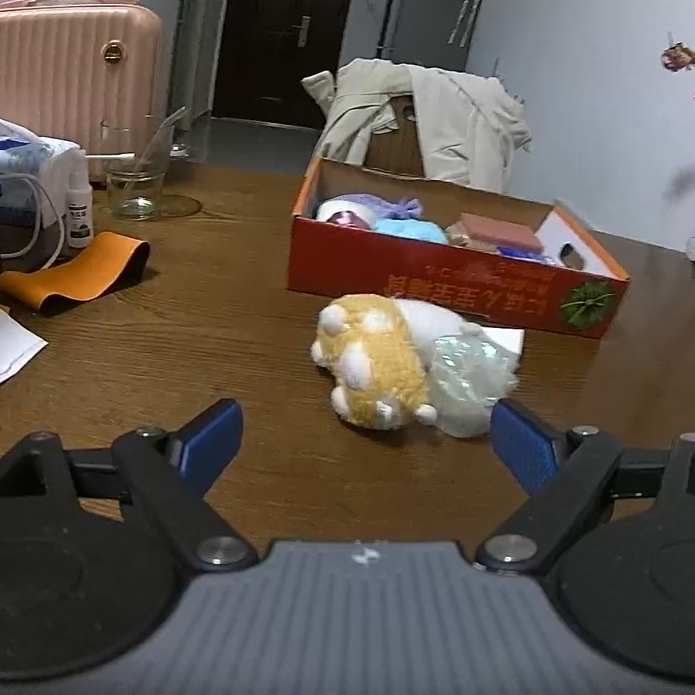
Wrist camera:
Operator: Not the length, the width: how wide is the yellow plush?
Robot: 5.4 cm.
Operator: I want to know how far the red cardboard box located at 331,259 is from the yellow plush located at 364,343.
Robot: 14.0 cm.
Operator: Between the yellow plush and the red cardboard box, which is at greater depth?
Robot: The red cardboard box.
